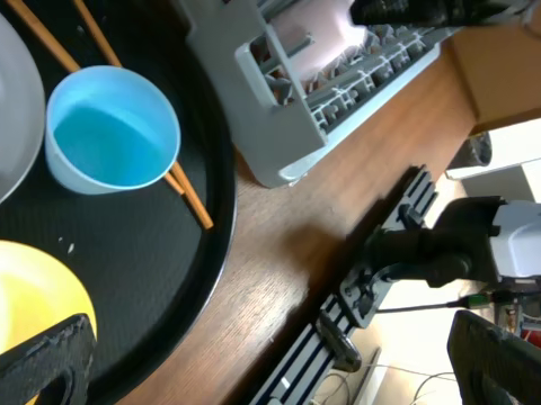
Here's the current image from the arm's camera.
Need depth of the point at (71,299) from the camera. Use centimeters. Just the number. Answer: 24.2
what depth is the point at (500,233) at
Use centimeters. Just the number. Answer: 33.9
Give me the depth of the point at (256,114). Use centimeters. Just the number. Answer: 34.5
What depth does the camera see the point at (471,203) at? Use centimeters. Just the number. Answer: 39.3
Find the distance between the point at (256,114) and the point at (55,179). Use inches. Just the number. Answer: 6.9
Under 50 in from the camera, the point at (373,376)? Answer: No.
